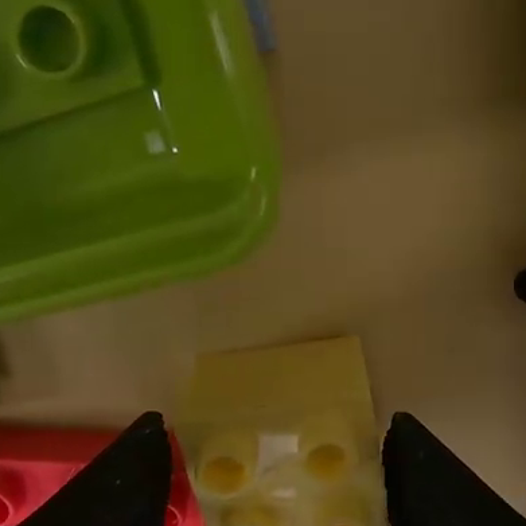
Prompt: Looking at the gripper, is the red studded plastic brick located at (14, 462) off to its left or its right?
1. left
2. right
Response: 1.

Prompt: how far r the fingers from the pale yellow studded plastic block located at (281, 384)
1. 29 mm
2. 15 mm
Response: 2.

